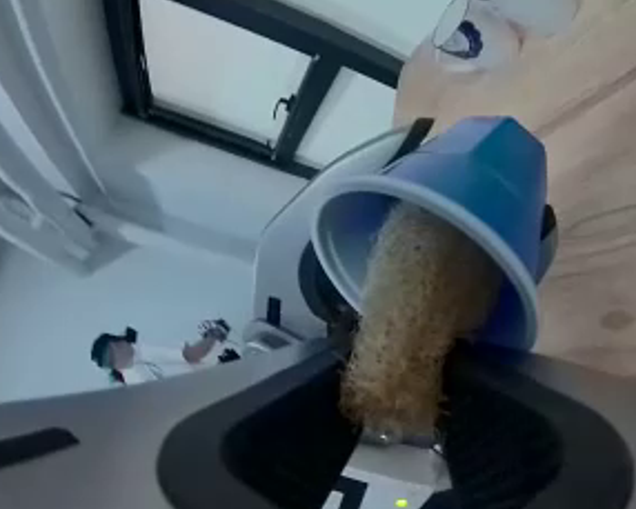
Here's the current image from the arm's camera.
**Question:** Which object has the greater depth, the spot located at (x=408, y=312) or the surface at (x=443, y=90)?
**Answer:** The surface at (x=443, y=90).

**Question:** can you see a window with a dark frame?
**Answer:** Yes, near the top.

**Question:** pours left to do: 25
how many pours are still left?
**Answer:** 25 pours

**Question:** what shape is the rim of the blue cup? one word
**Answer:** Round

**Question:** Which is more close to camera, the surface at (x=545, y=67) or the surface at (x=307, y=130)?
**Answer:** The surface at (x=545, y=67).

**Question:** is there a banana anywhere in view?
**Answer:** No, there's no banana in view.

